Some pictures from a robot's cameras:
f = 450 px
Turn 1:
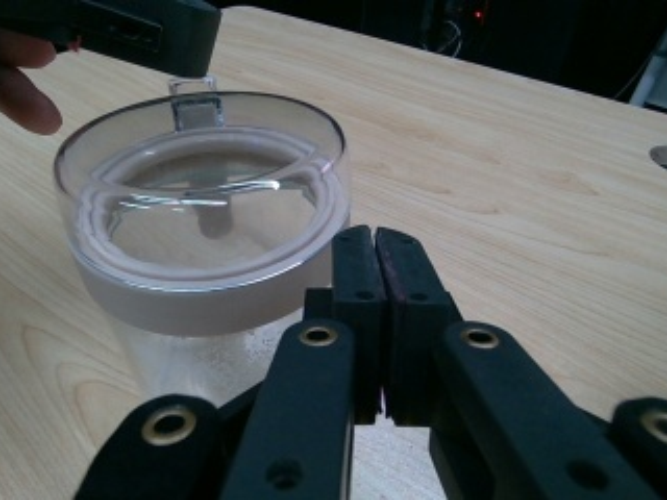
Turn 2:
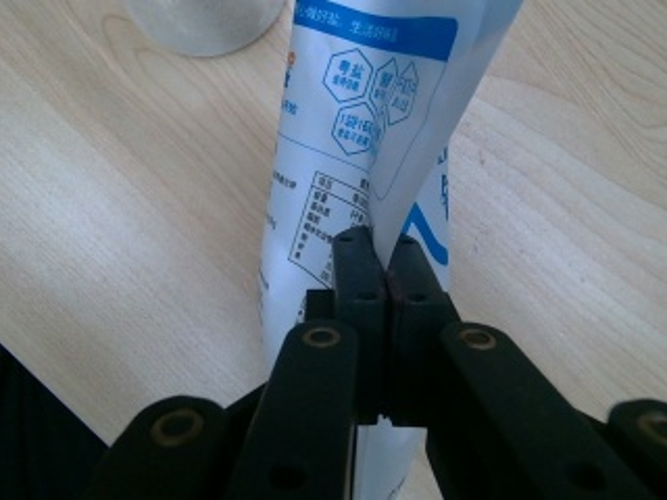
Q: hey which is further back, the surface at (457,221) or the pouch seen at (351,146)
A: The surface at (457,221) is the more distant one.
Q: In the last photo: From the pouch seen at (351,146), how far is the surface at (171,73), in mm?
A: Straight line: 131 millimetres.
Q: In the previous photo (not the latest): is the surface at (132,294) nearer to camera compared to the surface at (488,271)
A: Yes.
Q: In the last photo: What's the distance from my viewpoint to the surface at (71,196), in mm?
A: The surface at (71,196) sits about 206 millimetres away.
